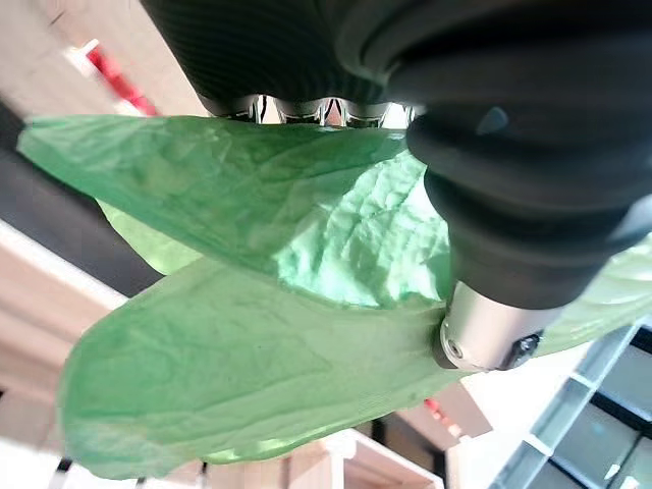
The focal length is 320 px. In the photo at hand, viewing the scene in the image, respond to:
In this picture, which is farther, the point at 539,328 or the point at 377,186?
the point at 377,186

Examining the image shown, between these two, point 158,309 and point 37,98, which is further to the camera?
point 37,98

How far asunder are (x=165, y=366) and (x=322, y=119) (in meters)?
0.102

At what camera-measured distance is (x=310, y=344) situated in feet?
0.360

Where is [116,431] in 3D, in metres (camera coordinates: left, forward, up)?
(0.072, 0.107, -0.056)

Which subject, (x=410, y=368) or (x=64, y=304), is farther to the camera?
(x=64, y=304)

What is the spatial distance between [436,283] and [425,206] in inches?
1.00

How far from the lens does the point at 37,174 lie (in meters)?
0.231

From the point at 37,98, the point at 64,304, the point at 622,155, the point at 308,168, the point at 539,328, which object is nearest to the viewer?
the point at 622,155

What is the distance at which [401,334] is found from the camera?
107mm

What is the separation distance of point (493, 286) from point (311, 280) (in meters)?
0.050

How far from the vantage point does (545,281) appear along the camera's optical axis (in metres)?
0.070

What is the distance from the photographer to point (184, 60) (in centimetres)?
7.4

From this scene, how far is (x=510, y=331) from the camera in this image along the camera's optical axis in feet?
0.281

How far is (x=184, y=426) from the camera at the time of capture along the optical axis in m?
0.111

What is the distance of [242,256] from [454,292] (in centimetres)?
6.3

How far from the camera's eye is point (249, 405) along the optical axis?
11.3 centimetres

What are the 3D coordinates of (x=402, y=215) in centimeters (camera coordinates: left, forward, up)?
(-2.3, 10.5, 1.5)

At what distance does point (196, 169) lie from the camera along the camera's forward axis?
9.7 centimetres

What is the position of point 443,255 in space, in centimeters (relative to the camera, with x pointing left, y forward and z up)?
(-3.5, 10.0, 0.2)

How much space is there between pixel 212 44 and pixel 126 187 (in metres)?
0.048

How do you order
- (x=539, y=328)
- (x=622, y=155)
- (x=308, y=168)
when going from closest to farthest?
1. (x=622, y=155)
2. (x=539, y=328)
3. (x=308, y=168)

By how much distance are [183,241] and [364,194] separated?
58mm
